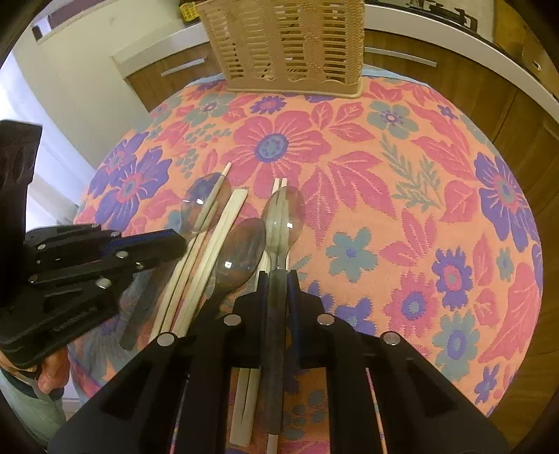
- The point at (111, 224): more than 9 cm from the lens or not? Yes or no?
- Yes
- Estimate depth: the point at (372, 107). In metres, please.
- Approximately 0.196 m
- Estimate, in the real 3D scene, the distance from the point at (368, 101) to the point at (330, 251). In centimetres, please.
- Approximately 18.6 cm
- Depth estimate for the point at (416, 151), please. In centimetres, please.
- Approximately 16.1 cm
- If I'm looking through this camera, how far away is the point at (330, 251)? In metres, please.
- Approximately 0.137 m
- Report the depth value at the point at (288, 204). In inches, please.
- Approximately 6.0 in
